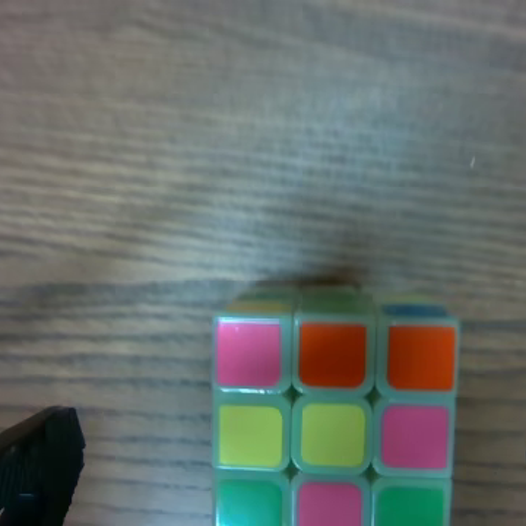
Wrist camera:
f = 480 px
Q1. In the image from the wrist camera, what shift lines the gripper up on the colour-tiled puzzle cube at (336, 358), in mm?
A1. 9 mm right, 7 mm up

Q2. how much further does the gripper need to advance to be level with the colour-tiled puzzle cube at (336, 358)
Give it in mm.
A2. 16 mm

